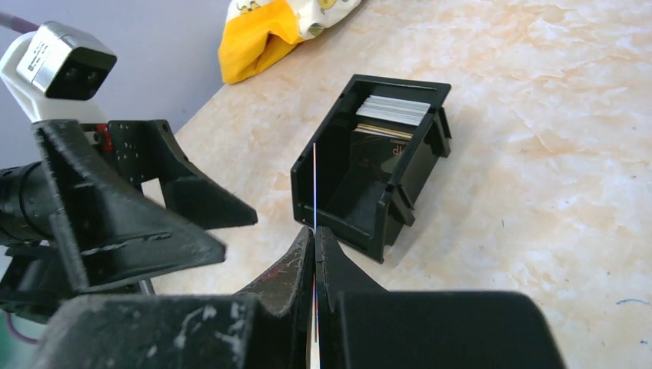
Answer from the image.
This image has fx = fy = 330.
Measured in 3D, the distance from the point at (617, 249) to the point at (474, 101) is 208 mm.
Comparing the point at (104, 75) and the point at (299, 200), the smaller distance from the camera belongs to the point at (104, 75).
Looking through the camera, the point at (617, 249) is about 264 mm away.
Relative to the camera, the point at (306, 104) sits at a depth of 530 mm.
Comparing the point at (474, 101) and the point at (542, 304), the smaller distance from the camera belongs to the point at (542, 304).
